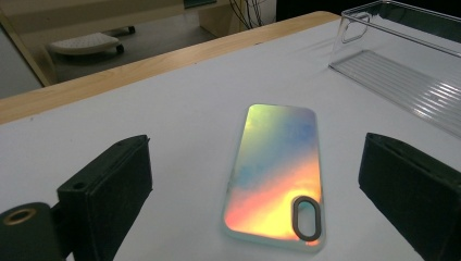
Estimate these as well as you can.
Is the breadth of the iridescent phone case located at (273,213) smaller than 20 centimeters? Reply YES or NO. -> YES
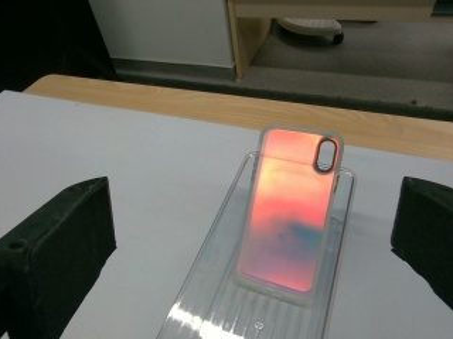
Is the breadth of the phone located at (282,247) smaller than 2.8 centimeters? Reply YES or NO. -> NO
